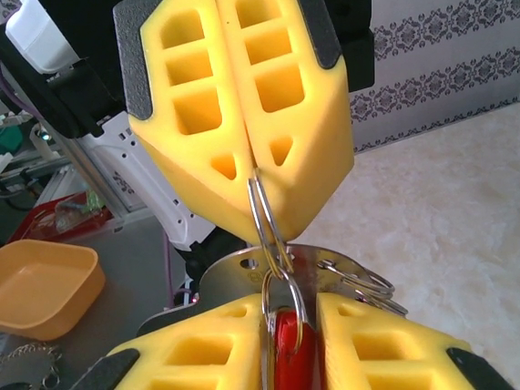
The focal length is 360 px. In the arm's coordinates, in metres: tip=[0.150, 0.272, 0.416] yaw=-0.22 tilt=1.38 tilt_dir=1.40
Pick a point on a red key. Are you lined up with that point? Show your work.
Red key: pixel (290, 346)
Going straight down, the gripper lands at: (294, 310)
Error right in the image ≈ 0.001 m
Error up in the image ≈ -0.013 m
Image right, in the arm's axes = (cos(yaw), sin(yaw)) = (cos(-0.22), sin(-0.22)) = (0.976, -0.218)
Image up, in the arm's axes = (-sin(yaw), cos(yaw)) = (0.218, 0.976)
Move = error right × image right + error up × image up = 0.001 × (0.976, -0.218) + (-0.013) × (0.218, 0.976) = (-0.002, -0.013) m
Goal = tip + move = (0.150, 0.272) + (-0.002, -0.013) = (0.148, 0.259) m
Distance to move = √((-0.002)² + (-0.013)²) = 0.013 m
Lined up (within 0.02 m)? 0.013 < 0.02, so yes
